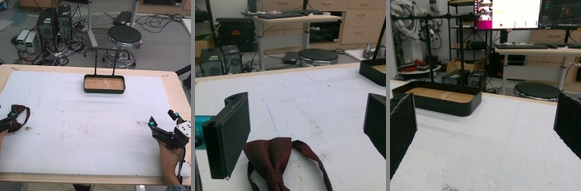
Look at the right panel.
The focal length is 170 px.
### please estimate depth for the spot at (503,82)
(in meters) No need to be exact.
I'd say 1.91 meters.

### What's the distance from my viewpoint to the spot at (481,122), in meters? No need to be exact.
Maybe 0.32 meters.

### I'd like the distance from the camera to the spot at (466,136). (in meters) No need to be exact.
0.28 meters.

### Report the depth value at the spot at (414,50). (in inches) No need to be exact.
The depth is 111 inches.

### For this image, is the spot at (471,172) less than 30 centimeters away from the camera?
Yes.

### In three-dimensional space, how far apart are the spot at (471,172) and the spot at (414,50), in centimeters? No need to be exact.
About 299 centimeters apart.

